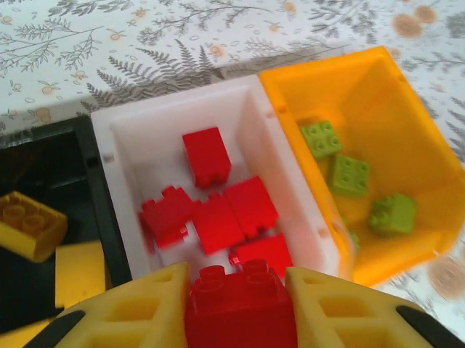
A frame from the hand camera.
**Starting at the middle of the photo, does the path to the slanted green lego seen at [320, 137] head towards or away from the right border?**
towards

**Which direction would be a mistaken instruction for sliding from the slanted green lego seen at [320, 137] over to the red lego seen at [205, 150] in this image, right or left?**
right

